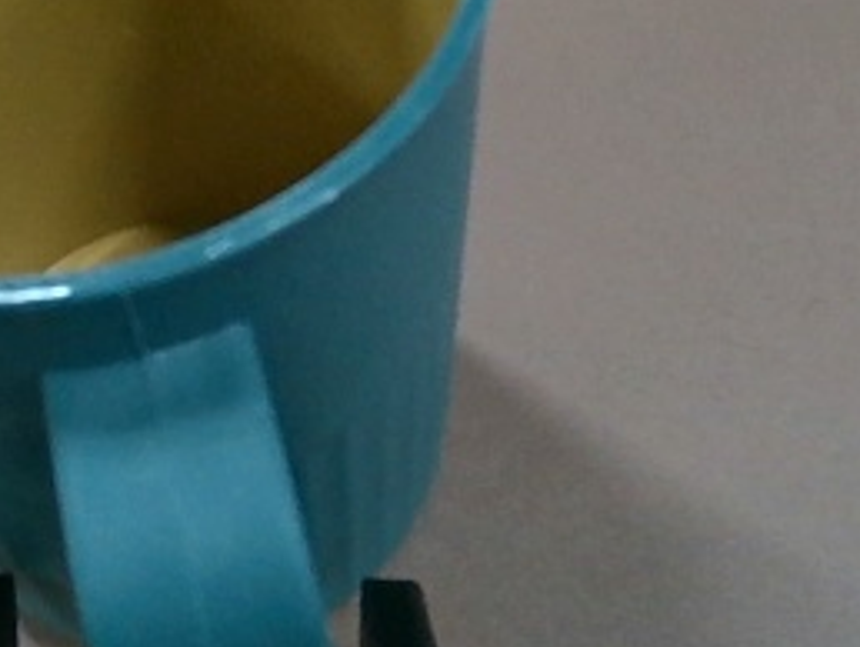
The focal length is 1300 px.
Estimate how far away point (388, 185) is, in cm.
10.6
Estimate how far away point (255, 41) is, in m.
0.170
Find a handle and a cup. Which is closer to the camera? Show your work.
Handle: pixel (191, 561), depth: about 9.7 cm
Cup: pixel (58, 41), depth: about 17.2 cm
Comparison: 9.7 < 17.2
Answer: handle
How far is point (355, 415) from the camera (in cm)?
12.9
